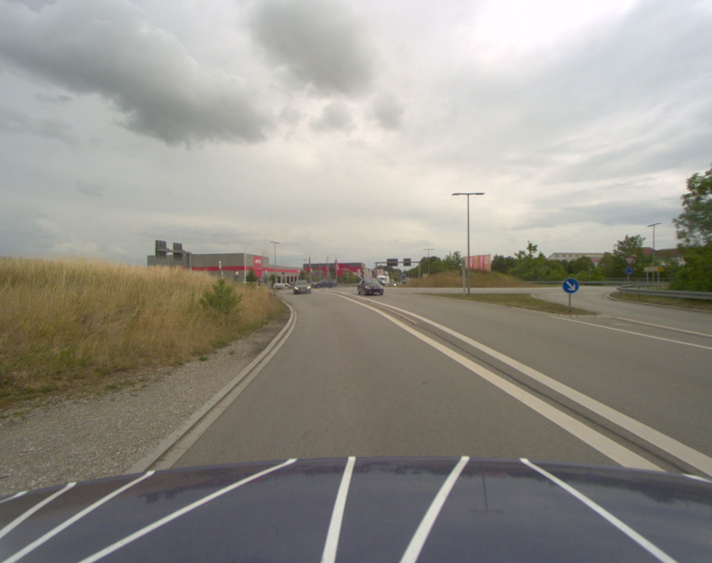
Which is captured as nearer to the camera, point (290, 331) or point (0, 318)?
point (0, 318)

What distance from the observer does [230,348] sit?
28.0 feet

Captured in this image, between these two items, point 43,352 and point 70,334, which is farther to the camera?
point 70,334

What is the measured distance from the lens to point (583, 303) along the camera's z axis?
757 inches

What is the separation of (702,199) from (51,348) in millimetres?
34115

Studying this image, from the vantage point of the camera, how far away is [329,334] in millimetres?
10949

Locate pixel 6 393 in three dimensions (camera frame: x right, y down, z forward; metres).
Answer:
(-4.50, 1.44, 4.23)

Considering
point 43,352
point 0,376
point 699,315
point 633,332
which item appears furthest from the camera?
point 699,315

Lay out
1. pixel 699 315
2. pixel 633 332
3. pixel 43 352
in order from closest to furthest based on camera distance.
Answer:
pixel 43 352
pixel 633 332
pixel 699 315

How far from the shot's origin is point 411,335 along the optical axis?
32.6ft

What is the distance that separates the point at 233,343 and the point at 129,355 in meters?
2.91

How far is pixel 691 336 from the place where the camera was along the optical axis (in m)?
8.52

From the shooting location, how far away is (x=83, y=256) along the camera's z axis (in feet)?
58.5

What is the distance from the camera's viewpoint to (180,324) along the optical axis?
336 inches

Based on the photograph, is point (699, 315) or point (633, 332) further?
point (699, 315)

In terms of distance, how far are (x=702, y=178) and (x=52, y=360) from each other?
34004mm

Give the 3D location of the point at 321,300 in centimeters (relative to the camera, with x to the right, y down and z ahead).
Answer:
(-281, 158, 2687)

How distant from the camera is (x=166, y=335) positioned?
757 cm

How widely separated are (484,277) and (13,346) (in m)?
42.6

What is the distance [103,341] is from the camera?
6.50 m

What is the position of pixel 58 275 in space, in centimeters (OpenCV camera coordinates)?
(-1266, -26, 1411)

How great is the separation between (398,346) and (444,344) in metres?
1.15

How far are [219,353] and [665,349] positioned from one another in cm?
981
